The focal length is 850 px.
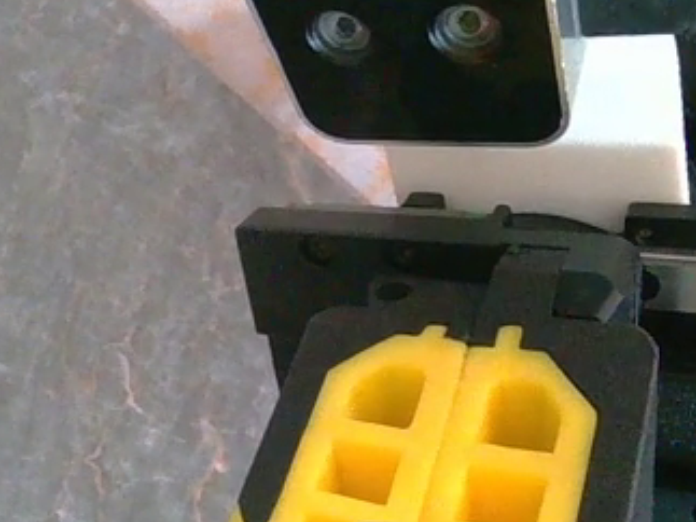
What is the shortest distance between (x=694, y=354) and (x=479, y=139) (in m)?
0.05

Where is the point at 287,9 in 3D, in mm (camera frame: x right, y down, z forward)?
(-8, -34, 116)

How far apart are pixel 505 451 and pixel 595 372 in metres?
0.02

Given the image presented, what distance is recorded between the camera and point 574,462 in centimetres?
10.4

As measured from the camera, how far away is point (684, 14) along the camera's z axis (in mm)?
112

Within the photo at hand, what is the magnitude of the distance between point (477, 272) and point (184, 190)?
20.06 inches

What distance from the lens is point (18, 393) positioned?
0.45 meters

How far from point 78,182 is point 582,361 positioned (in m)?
0.50

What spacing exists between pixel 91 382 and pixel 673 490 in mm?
395

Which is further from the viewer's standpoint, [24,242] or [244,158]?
[244,158]

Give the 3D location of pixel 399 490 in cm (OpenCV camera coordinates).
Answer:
(0.7, 2.9, 10.8)

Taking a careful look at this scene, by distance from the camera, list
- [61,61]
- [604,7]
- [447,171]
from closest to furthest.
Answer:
[604,7], [447,171], [61,61]

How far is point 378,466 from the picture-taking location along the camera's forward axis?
4.45 inches

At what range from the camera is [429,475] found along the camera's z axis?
0.11 metres

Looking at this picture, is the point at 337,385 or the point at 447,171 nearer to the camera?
the point at 337,385

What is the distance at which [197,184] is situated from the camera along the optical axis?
642 millimetres

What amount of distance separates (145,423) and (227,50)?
0.40 meters

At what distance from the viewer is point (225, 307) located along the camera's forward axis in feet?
1.93

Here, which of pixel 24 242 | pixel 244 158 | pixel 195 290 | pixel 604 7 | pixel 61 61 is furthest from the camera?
pixel 244 158

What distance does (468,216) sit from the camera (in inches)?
5.73

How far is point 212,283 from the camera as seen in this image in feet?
1.94

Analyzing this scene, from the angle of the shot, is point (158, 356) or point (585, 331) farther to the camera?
point (158, 356)

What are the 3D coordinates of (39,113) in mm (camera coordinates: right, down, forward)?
(-211, -101, 577)
